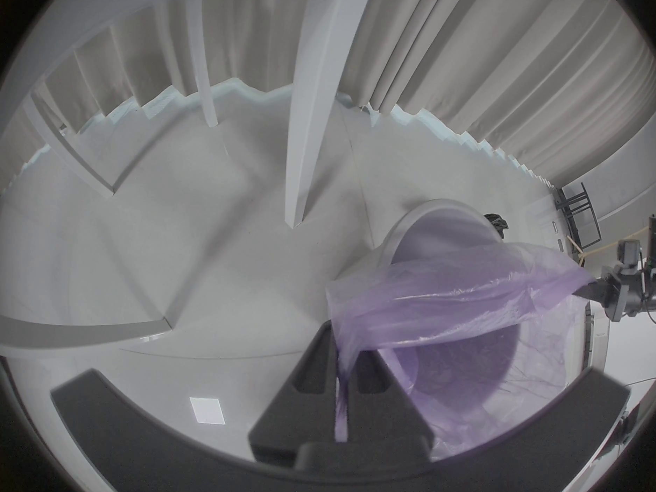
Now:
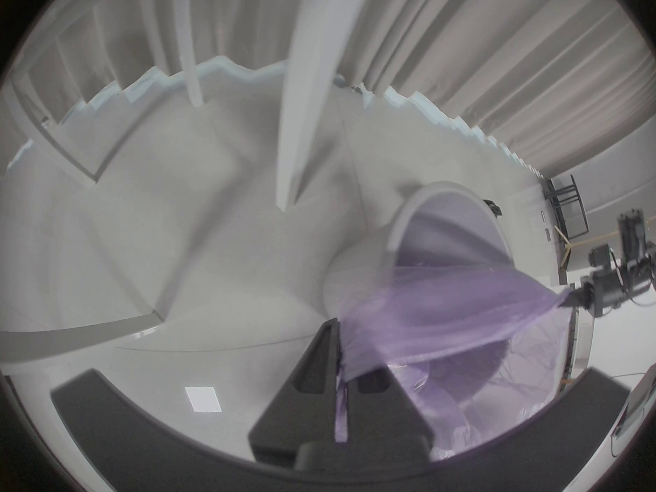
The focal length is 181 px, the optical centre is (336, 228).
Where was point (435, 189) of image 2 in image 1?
[431, 206]
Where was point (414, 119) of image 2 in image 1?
[420, 136]
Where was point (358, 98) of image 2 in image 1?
[365, 117]
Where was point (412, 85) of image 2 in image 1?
[418, 102]
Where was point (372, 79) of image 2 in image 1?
[378, 98]
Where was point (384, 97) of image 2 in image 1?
[391, 115]
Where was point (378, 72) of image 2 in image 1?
[384, 92]
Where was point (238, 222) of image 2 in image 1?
[249, 237]
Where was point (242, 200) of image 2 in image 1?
[253, 216]
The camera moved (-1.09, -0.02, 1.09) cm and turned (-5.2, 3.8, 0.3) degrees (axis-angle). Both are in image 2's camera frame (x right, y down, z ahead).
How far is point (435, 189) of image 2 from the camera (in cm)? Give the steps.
Same point in image 1: (431, 206)
Lens distortion: too large to triangulate
Depth by eye ≈ 15.6 cm
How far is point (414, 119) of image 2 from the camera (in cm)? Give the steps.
Same point in image 1: (420, 136)
Lens distortion: too large to triangulate
Depth by eye ≈ 60.2 cm
